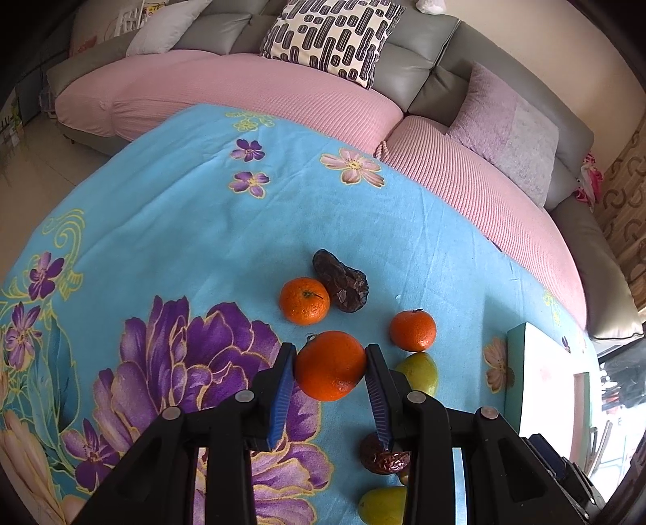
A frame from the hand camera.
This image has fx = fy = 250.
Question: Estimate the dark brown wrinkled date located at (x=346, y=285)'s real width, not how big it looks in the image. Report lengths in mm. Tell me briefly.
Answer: Something like 27 millimetres.

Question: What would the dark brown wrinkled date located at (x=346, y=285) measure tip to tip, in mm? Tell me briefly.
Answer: 49 millimetres.

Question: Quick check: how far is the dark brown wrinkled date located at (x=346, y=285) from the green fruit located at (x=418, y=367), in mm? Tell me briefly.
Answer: About 81 millimetres, straight-line.

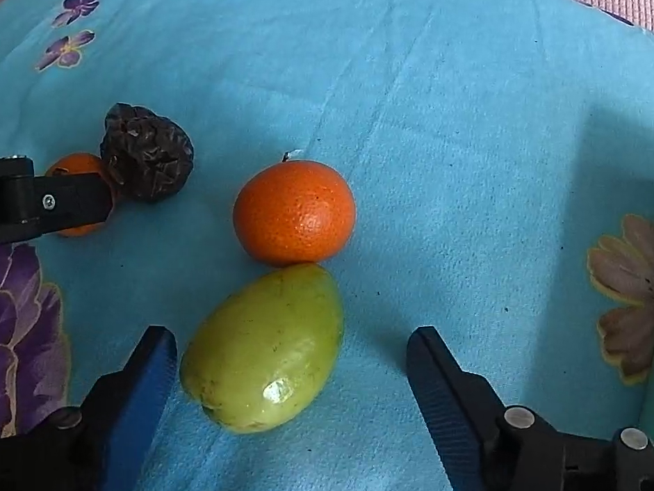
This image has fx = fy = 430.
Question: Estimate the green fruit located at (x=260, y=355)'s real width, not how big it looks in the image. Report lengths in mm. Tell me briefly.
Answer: Something like 35 millimetres.

